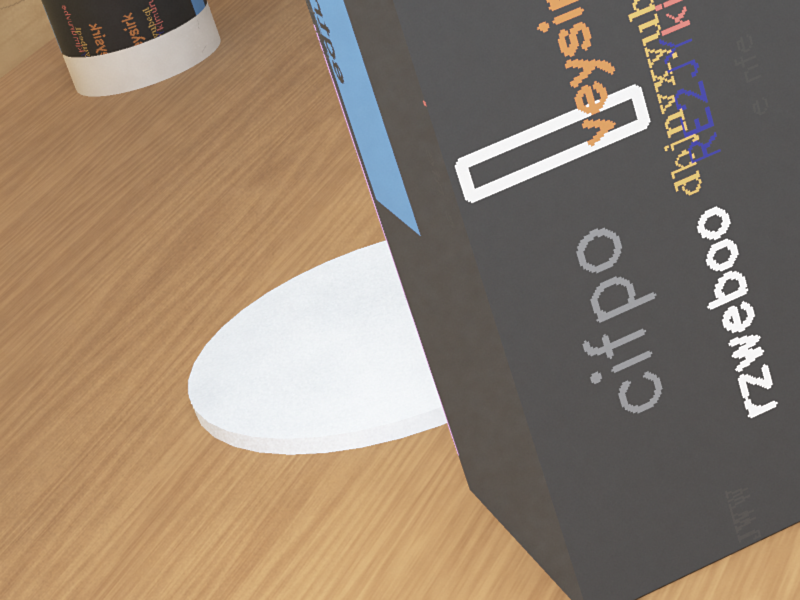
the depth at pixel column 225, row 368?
Roughly 49.5 cm
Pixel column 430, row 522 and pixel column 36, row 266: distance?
Roughly 23.2 cm
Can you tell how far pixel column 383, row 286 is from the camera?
Roughly 51.0 cm
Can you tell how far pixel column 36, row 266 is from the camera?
Roughly 60.8 cm
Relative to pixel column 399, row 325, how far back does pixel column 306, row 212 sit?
Roughly 9.5 cm
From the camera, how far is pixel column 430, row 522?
Roughly 41.1 cm
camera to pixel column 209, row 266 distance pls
Roughly 56.8 cm
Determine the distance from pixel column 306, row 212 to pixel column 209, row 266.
Roughly 3.3 cm
